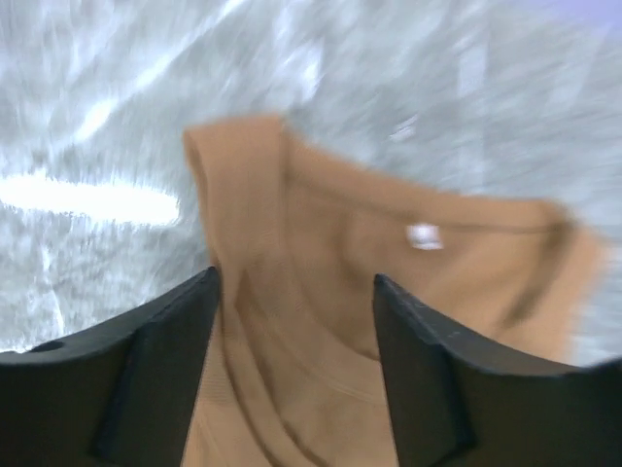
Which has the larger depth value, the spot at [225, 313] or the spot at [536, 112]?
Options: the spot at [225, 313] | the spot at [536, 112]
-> the spot at [536, 112]
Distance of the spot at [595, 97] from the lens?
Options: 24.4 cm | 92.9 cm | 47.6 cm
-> 24.4 cm
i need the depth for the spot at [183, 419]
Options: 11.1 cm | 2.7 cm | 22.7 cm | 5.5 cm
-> 11.1 cm
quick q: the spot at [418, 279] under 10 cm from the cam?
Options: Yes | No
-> No
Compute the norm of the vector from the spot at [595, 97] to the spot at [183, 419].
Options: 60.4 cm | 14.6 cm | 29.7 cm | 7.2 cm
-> 29.7 cm
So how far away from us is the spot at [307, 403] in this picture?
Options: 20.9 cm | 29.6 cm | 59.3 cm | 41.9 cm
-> 20.9 cm
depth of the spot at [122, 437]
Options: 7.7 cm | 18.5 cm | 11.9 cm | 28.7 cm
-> 7.7 cm
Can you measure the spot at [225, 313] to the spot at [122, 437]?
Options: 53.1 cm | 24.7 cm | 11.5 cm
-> 11.5 cm
